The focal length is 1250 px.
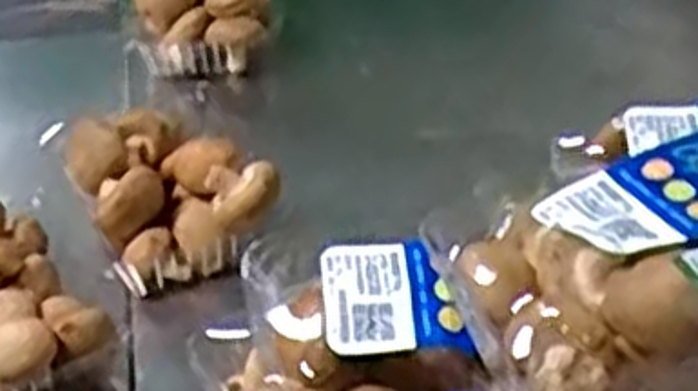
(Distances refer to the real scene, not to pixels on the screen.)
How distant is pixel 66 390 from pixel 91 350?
0.089 feet

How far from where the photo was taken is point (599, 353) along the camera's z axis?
1.637 ft

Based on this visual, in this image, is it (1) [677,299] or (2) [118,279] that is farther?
(2) [118,279]

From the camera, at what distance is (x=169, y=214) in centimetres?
79.1

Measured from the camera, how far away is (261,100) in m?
1.003

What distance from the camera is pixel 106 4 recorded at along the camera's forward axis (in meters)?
1.136

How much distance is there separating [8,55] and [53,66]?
4.2 centimetres

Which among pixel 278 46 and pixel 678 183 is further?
pixel 278 46

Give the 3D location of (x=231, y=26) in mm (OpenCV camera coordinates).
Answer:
(-92, -133, 973)

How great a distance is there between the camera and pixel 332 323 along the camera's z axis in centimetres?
57.7

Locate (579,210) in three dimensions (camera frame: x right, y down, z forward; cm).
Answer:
(9.7, 0.6, 53.6)

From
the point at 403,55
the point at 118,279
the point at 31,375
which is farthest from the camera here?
the point at 403,55

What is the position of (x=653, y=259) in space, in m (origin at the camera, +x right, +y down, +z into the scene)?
(0.121, 0.026, 0.508)

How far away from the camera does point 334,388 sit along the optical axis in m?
0.586

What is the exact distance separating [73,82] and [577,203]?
702 mm

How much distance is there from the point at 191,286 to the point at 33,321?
0.395 feet

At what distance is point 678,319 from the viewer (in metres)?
0.500

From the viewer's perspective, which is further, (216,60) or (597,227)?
(216,60)

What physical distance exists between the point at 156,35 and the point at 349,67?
155 mm

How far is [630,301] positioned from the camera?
1.674 feet

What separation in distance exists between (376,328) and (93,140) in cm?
30.8

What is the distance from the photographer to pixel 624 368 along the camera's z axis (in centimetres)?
50.6

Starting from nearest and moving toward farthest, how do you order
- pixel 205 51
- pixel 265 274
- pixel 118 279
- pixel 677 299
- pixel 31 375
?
pixel 677 299, pixel 265 274, pixel 31 375, pixel 118 279, pixel 205 51
